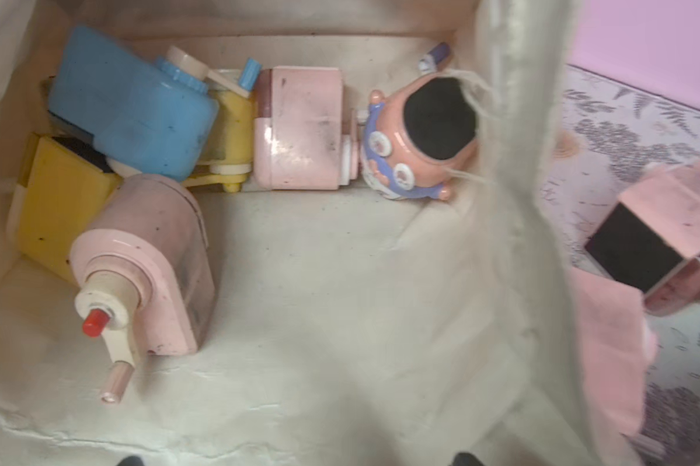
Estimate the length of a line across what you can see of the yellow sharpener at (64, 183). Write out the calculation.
Physical size ≈ 8.5 cm
Edge pixels: (31, 258), (83, 142)
Size in pixels = √((83 − 31)² + (258 − 142)²) = 127 px
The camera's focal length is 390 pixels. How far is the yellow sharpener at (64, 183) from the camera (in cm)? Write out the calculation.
Depth = focal length × physical size ÷ size in pixels = 390 × 8.5 ÷ 127 = 26.1 cm
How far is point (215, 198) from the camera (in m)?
0.319
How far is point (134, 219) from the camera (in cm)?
20.7
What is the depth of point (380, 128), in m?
0.253
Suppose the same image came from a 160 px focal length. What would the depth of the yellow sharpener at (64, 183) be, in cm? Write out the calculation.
Depth = focal length × physical size ÷ size in pixels = 160 × 8.5 ÷ 127 = 10.7 cm
